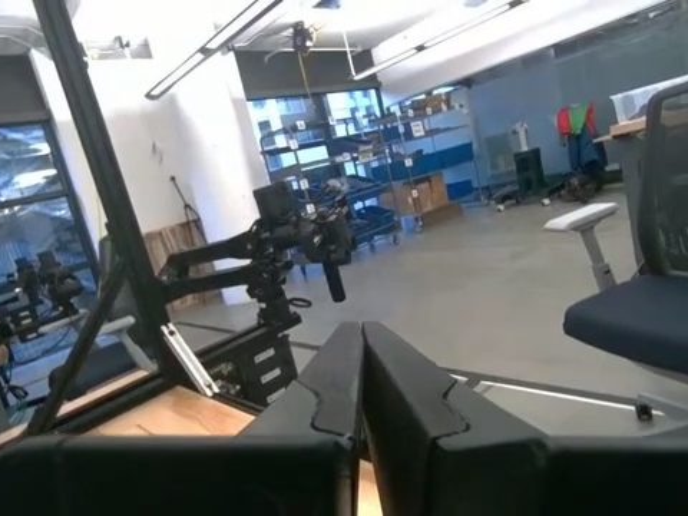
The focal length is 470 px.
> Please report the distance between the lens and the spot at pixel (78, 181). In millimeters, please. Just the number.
3700
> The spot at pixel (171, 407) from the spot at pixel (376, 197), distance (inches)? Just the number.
176
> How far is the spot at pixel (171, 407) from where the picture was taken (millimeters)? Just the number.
724
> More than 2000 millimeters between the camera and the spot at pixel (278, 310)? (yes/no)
No
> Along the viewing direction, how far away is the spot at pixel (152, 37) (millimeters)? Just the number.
3675
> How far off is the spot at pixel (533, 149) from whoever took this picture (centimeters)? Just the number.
484
